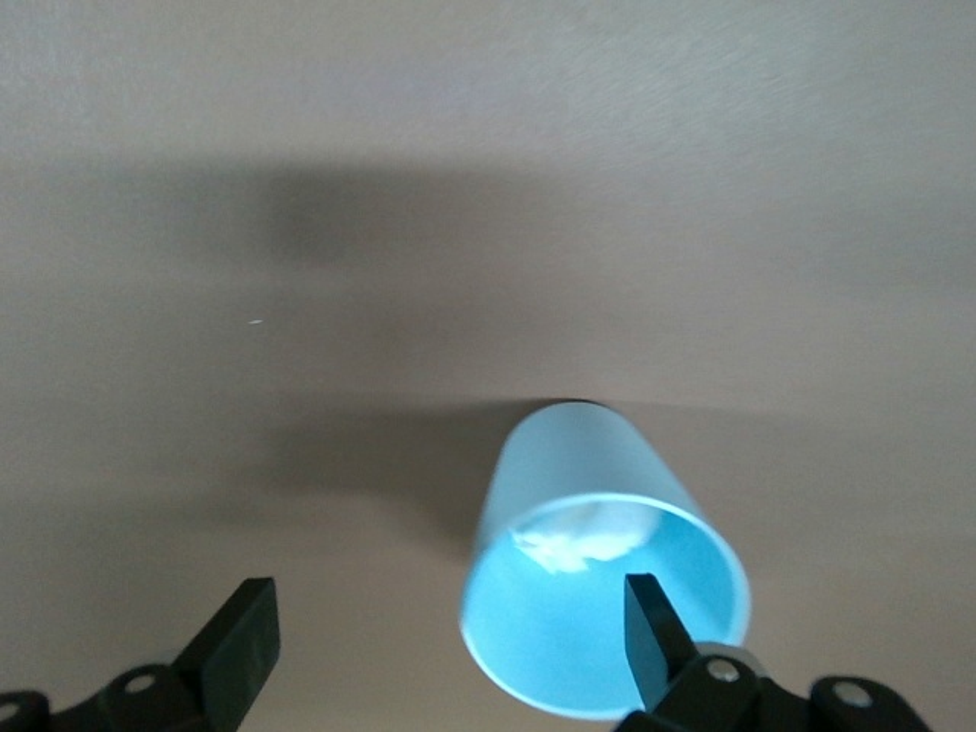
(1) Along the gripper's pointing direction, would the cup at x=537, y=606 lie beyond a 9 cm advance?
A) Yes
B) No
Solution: B)
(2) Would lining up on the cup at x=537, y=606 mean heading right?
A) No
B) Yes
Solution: B)
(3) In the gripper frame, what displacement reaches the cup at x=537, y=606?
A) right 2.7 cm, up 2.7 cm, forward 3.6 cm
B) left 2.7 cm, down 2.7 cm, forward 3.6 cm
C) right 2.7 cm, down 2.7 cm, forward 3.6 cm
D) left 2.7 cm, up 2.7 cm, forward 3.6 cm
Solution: C)
